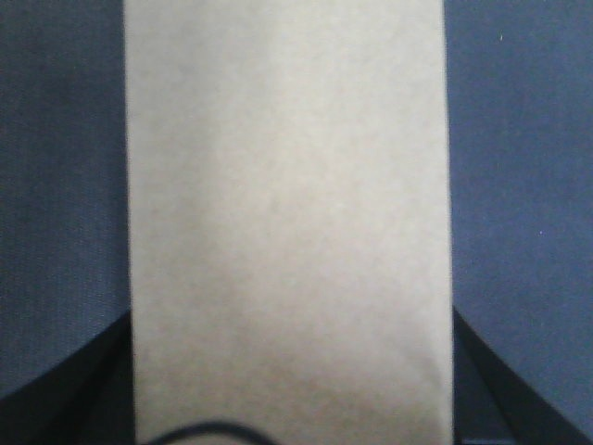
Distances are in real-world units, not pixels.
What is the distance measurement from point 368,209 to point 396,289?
0.015m

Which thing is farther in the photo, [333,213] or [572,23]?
[572,23]

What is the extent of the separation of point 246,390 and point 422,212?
43 millimetres

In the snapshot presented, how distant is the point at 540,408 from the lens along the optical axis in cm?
7.1

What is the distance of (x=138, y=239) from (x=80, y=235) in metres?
0.182

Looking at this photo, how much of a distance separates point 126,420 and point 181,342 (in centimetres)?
1.9

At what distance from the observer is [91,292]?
24.1 cm

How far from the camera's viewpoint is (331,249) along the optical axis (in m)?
0.080

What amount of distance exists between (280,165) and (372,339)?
0.112 feet

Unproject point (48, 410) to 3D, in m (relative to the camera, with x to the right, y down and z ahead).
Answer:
(-0.035, 0.030, 0.066)

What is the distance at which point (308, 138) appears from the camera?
0.081 metres

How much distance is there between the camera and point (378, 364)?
79 millimetres

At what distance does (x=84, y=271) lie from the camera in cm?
24.3

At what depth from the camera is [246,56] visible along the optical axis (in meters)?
0.082

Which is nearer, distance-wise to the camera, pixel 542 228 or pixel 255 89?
pixel 255 89

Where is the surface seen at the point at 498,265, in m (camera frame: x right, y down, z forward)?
(0.152, 0.045, 0.336)

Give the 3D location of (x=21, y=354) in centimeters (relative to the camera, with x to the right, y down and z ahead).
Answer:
(-13.2, 7.4, 22.5)

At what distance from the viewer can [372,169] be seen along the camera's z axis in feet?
0.267

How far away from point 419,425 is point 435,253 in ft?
0.095

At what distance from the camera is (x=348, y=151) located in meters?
0.081
